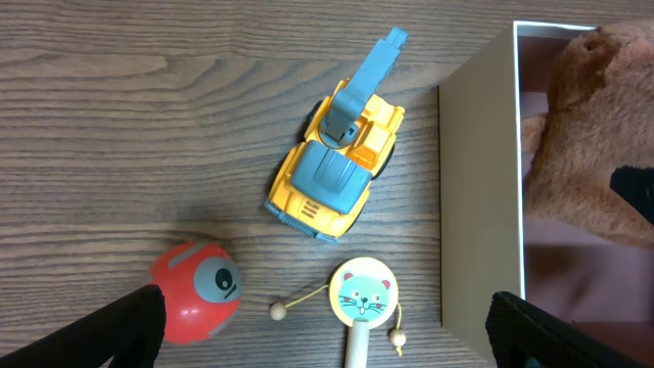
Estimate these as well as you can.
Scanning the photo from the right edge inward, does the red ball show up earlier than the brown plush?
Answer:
No
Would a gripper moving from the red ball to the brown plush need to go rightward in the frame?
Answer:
Yes
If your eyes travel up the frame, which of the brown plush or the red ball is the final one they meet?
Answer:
The brown plush
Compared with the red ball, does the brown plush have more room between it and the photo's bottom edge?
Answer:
Yes
